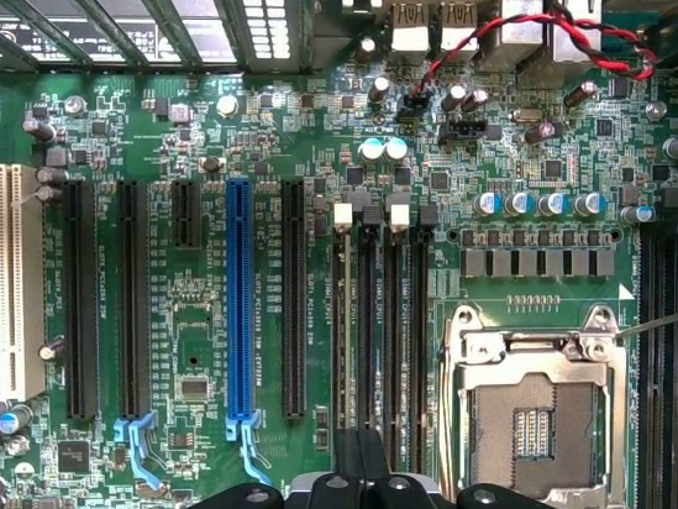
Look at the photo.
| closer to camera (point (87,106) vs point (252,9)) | point (252,9) |
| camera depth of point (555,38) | 17 centimetres |
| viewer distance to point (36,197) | 17 centimetres |
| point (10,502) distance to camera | 18 centimetres |
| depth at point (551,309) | 20 centimetres |
